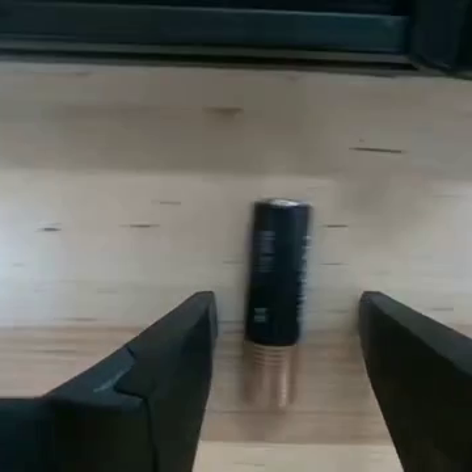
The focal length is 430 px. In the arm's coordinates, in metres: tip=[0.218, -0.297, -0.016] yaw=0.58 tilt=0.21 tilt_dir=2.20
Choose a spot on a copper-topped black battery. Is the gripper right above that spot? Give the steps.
Copper-topped black battery: at (279, 215)
Going straight down, the gripper lands at: (292, 310)
Error right in the image ≈ -0.004 m
Error up in the image ≈ 0.025 m
Image right, in the arm's axes = (cos(yaw), sin(yaw)) = (cos(0.58), sin(0.58)) = (0.836, 0.548)
Image up, in the arm's axes = (-sin(yaw), cos(yaw)) = (-0.548, 0.836)
Move = error right × image right + error up × image up = -0.004 × (0.836, 0.548) + 0.025 × (-0.548, 0.836) = (-0.017, 0.019) m
Target = tip + move = (0.218, -0.297) + (-0.017, 0.019) = (0.201, -0.278) m
Distance to move = √((-0.017)² + 0.019²) = 0.025 m
Lined up (within 0.02 m)? 0.025 ≥ 0.02, so no
